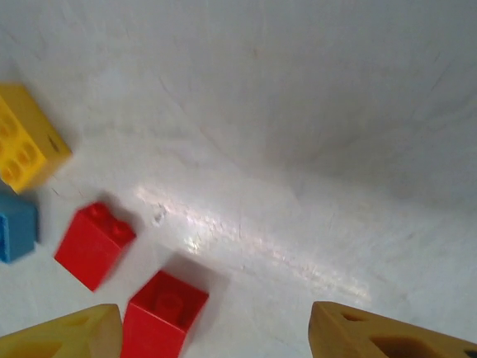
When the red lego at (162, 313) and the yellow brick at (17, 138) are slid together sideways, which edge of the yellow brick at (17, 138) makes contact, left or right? Right.
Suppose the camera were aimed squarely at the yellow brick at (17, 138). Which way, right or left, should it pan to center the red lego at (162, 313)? Right.
